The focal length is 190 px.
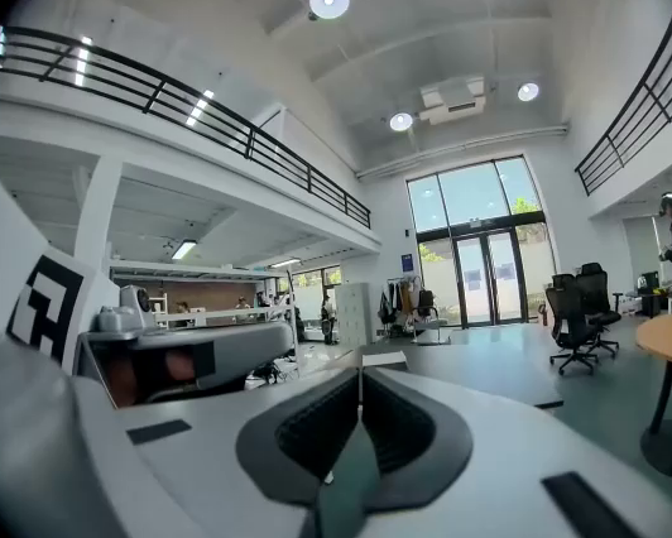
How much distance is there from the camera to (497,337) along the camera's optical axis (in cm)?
308.8

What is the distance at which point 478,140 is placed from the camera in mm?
3720

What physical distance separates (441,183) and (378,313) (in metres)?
4.361

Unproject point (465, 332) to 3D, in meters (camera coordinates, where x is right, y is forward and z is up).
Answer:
(3.186, 3.973, -1.609)

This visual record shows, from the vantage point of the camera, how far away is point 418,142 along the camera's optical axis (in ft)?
15.669

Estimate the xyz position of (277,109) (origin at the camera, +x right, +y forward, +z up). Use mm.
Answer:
(-1410, 3528, 3583)

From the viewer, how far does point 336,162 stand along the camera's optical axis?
4885 millimetres

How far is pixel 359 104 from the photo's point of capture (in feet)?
13.810

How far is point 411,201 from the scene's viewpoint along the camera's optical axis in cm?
538.6

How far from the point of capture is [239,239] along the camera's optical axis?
4.037 metres

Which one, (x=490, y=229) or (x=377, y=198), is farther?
(x=377, y=198)

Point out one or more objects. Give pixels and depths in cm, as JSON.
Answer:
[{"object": "box", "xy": [383, 358], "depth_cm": 112.7}]

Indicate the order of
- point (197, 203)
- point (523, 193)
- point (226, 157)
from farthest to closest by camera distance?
1. point (523, 193)
2. point (197, 203)
3. point (226, 157)

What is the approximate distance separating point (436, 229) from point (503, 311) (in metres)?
2.956

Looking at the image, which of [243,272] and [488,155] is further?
[488,155]

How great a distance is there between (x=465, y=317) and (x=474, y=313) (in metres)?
0.265

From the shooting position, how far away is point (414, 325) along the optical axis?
3.690 meters

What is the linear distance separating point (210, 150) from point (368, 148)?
5.452 m
